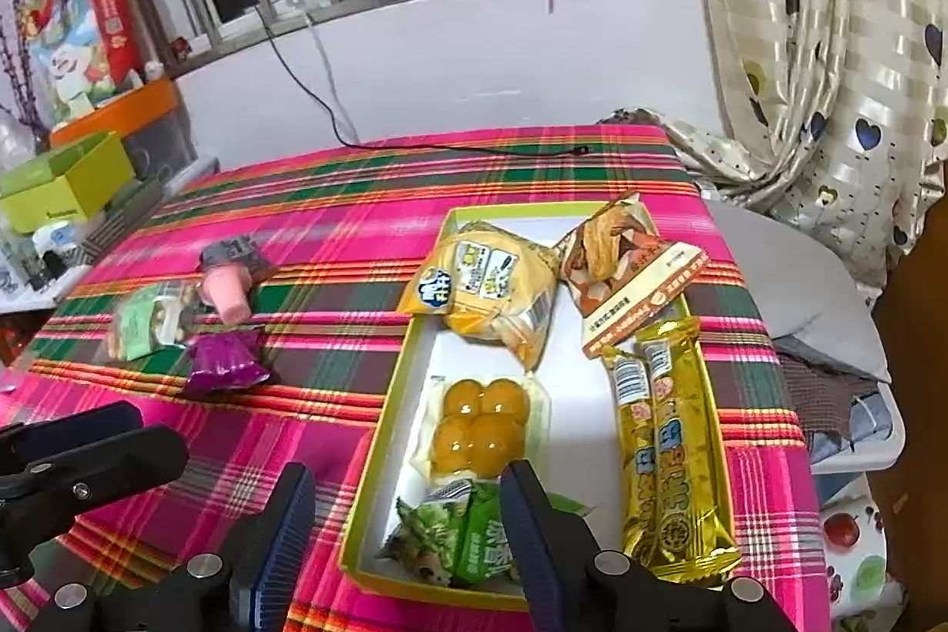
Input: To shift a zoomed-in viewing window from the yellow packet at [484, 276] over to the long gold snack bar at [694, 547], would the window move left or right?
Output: right
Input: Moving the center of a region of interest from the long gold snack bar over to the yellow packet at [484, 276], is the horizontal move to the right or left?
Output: left
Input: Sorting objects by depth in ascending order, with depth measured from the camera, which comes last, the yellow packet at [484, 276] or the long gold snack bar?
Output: the yellow packet
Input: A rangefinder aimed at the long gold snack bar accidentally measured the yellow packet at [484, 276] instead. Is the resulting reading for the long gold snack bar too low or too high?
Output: too high
